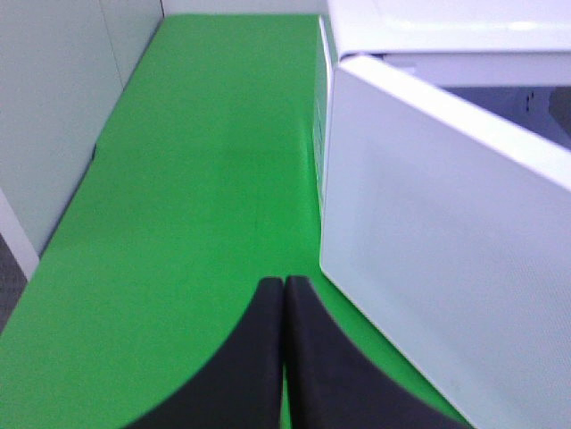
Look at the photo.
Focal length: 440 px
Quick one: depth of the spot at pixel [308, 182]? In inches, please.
24.9
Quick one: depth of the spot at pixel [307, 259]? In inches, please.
20.7
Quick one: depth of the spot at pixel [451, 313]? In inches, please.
13.3
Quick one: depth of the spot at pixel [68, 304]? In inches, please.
19.1
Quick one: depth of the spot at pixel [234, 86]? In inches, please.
33.5
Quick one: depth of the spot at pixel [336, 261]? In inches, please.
18.1
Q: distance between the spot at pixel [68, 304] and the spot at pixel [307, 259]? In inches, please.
10.6
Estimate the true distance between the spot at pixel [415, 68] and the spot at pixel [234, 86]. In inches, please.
21.3
